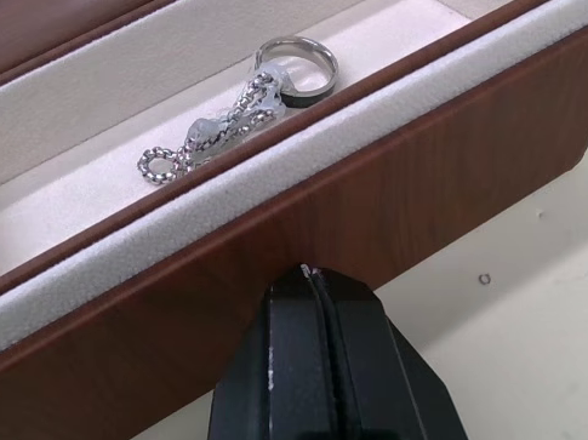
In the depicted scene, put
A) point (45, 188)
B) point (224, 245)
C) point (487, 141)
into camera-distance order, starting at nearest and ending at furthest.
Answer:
point (224, 245)
point (487, 141)
point (45, 188)

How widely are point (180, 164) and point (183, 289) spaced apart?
0.243ft

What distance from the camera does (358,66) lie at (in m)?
0.165

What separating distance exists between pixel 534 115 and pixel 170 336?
9.4 cm

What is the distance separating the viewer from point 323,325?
75 millimetres

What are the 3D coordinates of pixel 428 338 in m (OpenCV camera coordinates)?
(0.033, 0.030, 0.117)

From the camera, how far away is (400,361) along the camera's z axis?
6.6 cm

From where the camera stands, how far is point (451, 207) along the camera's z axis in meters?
0.120

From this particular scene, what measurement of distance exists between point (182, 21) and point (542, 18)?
4.44 inches

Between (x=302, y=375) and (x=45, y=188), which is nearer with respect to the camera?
(x=302, y=375)

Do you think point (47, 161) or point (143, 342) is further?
point (47, 161)

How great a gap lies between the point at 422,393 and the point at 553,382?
2.47 inches

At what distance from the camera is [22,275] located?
0.254 feet

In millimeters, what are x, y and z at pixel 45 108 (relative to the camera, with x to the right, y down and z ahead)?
(-84, -38, 157)

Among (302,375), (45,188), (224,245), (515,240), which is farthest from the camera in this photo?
(45,188)

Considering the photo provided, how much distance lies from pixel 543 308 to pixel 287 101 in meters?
0.093

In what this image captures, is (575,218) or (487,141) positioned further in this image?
(575,218)

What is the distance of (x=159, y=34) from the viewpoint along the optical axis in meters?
0.161

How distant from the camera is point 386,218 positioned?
0.106 metres

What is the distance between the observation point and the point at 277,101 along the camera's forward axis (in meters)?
0.150

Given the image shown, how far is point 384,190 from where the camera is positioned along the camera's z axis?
0.099 metres

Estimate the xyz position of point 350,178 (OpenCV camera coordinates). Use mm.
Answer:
(11, -8, 91)

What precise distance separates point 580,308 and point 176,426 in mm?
103
